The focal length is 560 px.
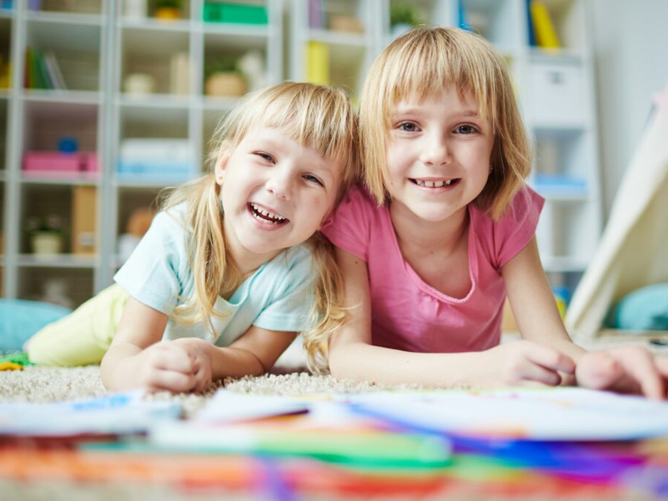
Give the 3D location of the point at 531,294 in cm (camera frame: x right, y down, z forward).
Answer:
(29, 6, 82)

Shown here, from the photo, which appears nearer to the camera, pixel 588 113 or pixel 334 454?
pixel 334 454

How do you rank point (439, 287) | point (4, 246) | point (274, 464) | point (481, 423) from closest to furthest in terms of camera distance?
point (274, 464) < point (481, 423) < point (439, 287) < point (4, 246)

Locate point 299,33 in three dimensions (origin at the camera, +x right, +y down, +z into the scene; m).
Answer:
(-0.15, -0.97, 2.51)

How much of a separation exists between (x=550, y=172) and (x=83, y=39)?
236 centimetres

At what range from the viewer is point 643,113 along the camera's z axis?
262 centimetres

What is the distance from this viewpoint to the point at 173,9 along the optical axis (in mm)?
2530

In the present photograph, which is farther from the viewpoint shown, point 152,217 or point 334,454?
point 152,217

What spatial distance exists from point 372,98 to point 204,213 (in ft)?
1.00

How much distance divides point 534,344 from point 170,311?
50 centimetres

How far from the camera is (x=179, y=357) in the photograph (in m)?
0.57

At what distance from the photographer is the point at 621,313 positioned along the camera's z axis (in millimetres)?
1714

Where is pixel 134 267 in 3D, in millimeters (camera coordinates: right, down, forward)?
(-287, 25, 814)

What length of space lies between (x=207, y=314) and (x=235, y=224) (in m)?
0.13

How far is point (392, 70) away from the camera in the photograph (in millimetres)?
789

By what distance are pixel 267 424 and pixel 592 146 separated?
269 cm

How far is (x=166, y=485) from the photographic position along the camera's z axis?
0.30 m

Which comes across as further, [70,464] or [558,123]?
[558,123]

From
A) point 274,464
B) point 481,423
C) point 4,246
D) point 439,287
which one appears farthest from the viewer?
point 4,246

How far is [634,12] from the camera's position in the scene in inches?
106

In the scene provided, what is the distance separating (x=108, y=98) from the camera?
2.42 m

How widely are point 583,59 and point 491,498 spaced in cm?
284

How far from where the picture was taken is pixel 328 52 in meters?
2.64
